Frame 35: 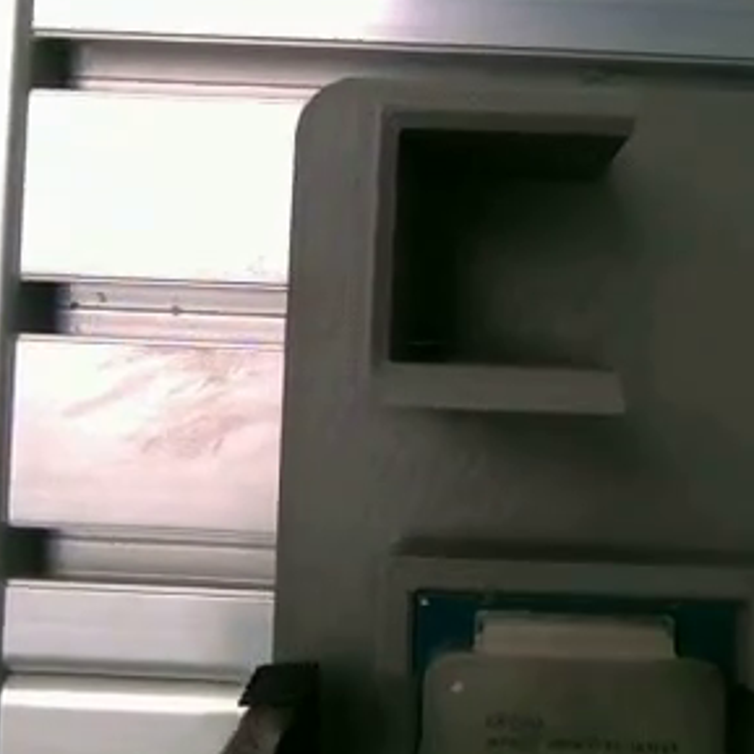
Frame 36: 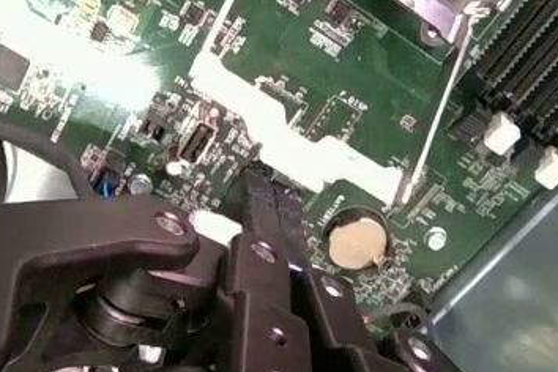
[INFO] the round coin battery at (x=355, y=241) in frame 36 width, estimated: 2.1 cm
